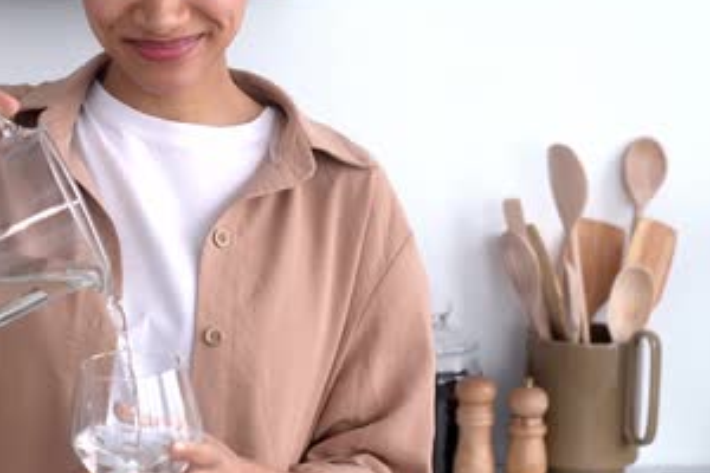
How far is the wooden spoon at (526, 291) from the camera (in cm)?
236.5
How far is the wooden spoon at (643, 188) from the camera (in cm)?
239.3
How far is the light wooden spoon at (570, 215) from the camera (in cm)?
236.9
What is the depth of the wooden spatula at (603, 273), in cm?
241.2
